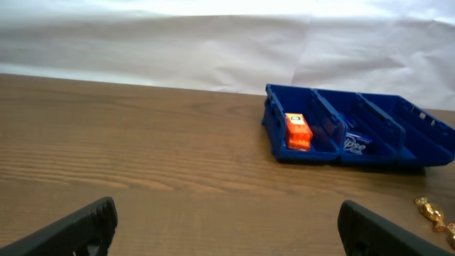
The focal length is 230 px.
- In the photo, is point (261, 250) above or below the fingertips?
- In the photo, point (261, 250) is below the fingertips.
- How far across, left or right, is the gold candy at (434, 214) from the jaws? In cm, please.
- About 28.2cm right.
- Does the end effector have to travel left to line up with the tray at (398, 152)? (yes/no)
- No
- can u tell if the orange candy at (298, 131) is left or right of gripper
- My answer: right.
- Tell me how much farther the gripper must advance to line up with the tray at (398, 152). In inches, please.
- Roughly 10.5in.
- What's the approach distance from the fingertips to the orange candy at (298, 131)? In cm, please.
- Close to 29.6cm.
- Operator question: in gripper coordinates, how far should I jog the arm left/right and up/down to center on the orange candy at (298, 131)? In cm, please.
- The gripper should go 11.5cm right and 11.1cm down.
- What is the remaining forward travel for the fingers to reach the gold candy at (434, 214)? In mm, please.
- The gold candy at (434, 214) is 178mm ahead.
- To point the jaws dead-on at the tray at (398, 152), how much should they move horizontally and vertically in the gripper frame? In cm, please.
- You'd move 27.2cm right and 12.9cm down.
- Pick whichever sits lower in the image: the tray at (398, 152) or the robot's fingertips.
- In the image, the robot's fingertips appear lower than the tray at (398, 152).
